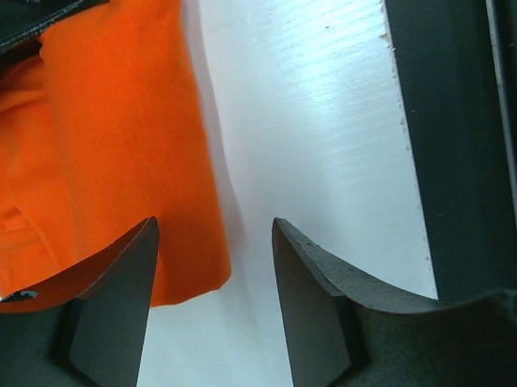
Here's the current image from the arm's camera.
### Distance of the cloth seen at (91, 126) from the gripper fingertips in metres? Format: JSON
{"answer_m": 0.076}

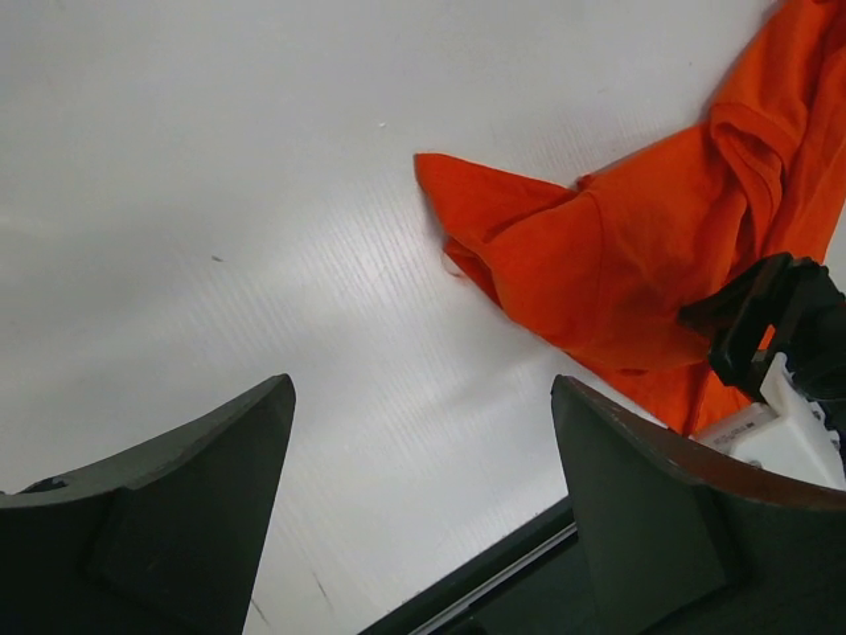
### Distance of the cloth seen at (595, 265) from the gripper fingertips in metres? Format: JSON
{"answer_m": 0.241}

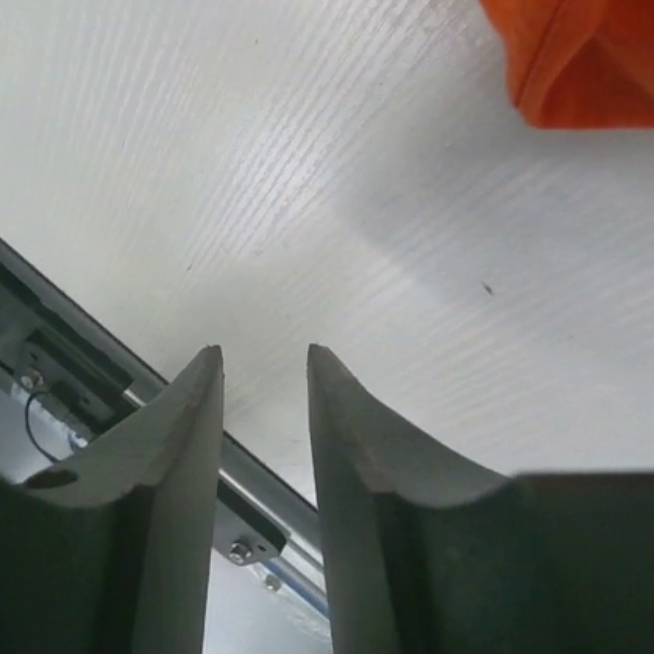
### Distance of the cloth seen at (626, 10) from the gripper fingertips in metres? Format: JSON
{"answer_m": 0.102}

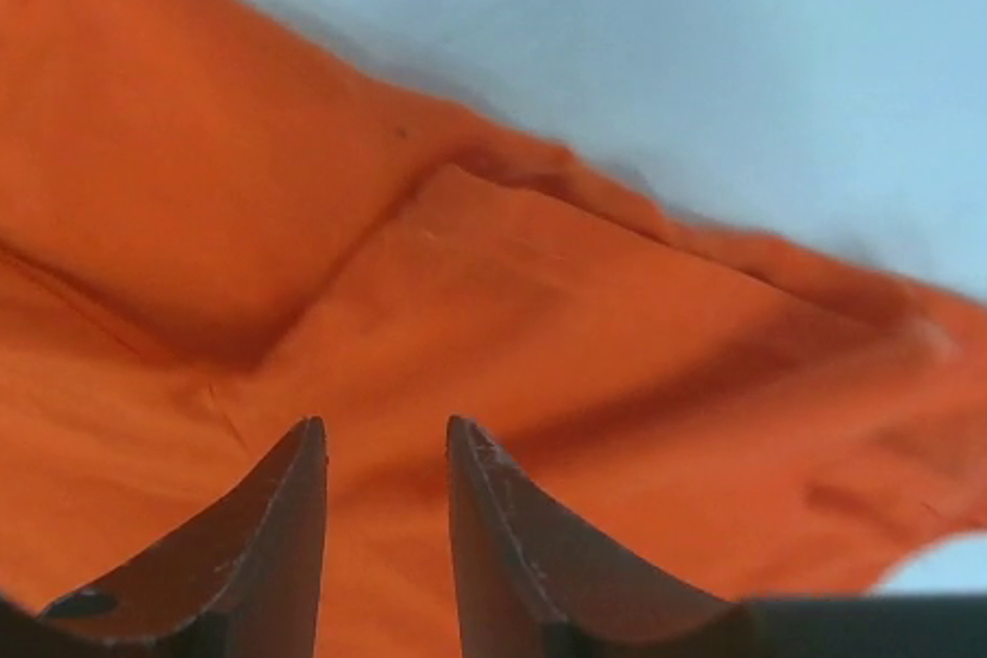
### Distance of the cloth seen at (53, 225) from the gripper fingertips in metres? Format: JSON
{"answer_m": 0.087}

